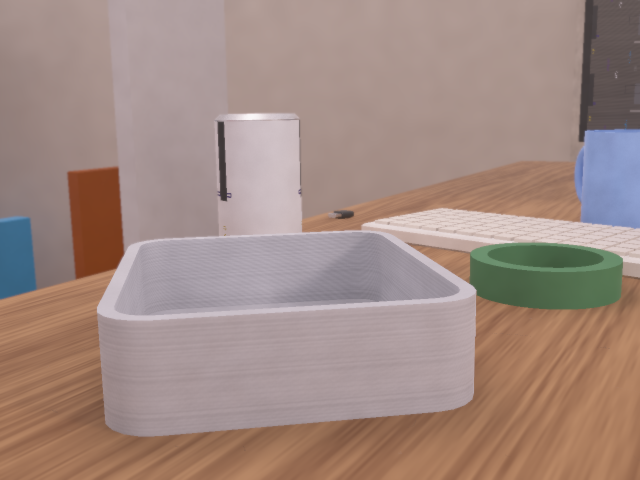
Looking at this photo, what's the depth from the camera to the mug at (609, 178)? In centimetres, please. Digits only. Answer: 65.4
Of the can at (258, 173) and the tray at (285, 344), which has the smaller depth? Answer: tray
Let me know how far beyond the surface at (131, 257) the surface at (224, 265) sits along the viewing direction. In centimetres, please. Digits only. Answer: 5.9
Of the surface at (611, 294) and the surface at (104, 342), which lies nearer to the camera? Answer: surface at (104, 342)
